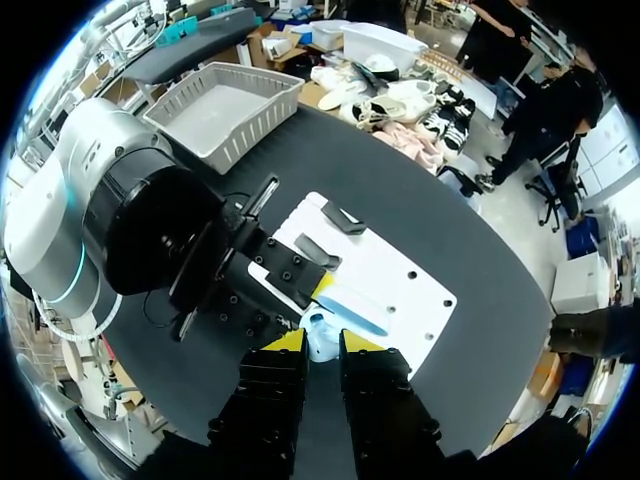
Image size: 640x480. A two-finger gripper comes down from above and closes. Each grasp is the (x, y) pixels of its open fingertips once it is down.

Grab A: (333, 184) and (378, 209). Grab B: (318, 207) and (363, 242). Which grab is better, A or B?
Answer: B

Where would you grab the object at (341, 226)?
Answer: [[333, 234], [349, 213]]

